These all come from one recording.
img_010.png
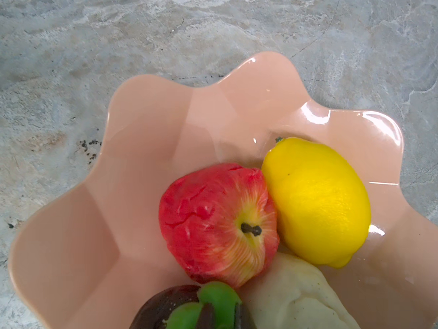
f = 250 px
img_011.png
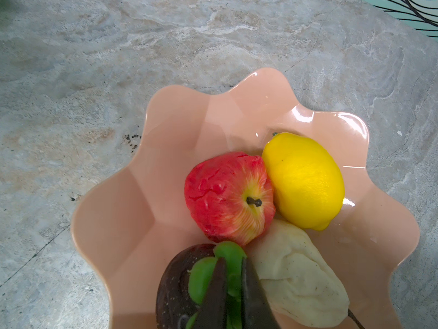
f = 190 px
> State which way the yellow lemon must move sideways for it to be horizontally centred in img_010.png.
left
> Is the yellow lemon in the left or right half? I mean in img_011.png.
right
